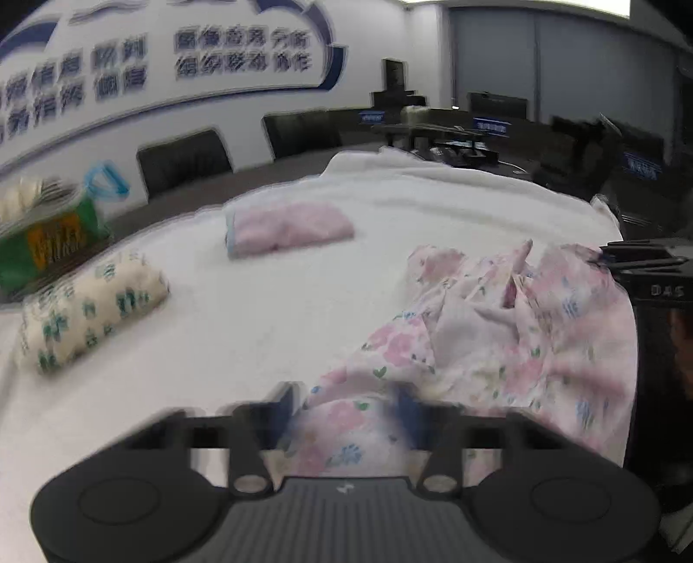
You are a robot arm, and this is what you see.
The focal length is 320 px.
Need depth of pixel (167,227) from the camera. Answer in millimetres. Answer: Approximately 492 mm
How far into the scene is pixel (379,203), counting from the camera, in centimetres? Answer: Approximately 51.7 cm
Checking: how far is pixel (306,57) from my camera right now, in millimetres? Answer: Approximately 2357 mm
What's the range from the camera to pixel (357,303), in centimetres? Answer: Approximately 28.3 cm
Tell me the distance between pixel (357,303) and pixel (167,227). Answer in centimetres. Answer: Approximately 41.1 cm
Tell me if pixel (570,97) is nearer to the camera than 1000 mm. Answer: Nope
